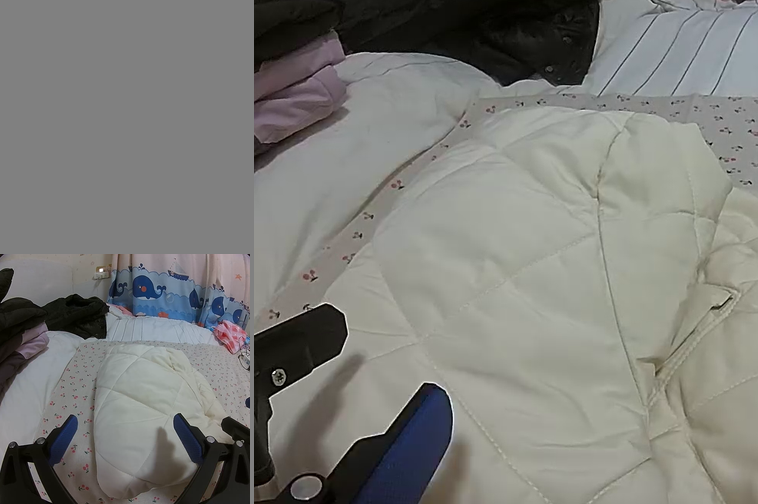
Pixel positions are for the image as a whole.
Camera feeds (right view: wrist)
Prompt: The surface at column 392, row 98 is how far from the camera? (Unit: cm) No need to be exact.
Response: 55 centimeters

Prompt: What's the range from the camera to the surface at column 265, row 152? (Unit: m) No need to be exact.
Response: 0.45 meters

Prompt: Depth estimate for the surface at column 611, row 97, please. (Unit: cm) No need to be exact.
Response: 63 centimeters

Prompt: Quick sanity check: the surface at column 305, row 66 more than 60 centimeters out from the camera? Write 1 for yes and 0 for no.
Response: 0

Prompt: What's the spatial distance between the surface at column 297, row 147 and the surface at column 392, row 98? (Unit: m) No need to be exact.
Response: 0.14 meters

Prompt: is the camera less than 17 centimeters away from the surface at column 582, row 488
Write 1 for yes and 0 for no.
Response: 1

